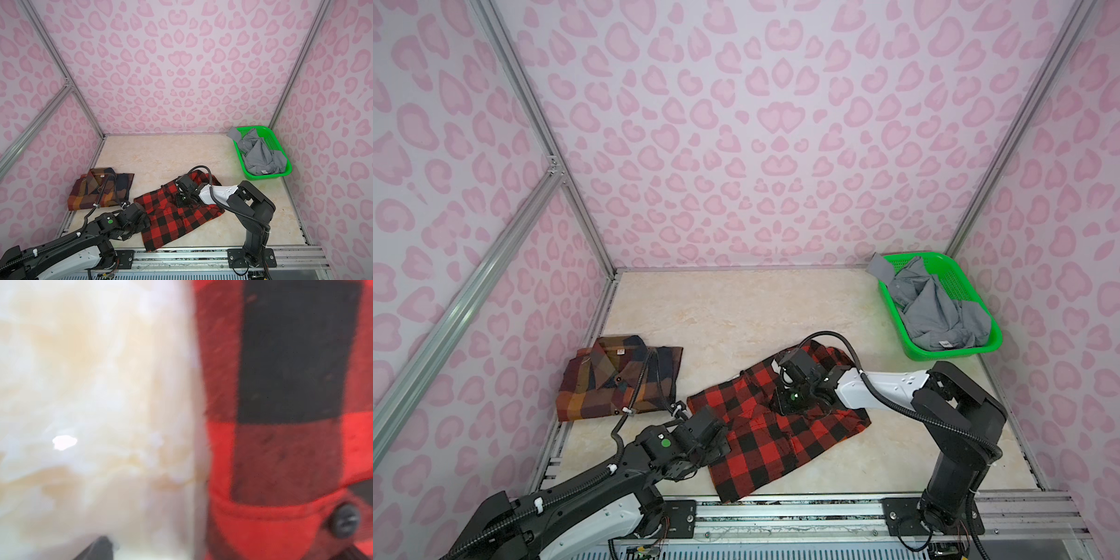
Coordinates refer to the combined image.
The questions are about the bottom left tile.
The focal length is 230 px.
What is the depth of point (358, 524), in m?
0.09
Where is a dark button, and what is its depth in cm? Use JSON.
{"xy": [343, 520], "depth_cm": 8.4}
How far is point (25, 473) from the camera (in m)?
0.08
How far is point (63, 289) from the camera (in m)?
0.07
